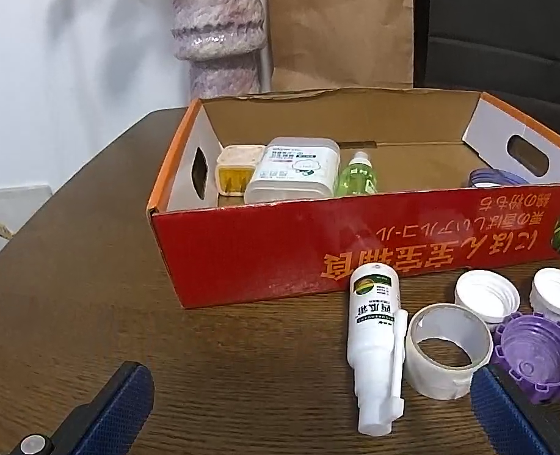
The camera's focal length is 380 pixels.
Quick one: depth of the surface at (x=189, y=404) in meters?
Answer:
0.168 metres
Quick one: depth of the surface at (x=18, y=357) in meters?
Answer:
0.192 metres
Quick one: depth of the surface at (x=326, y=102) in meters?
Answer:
0.377 metres
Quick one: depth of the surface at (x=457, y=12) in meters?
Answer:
0.379 metres
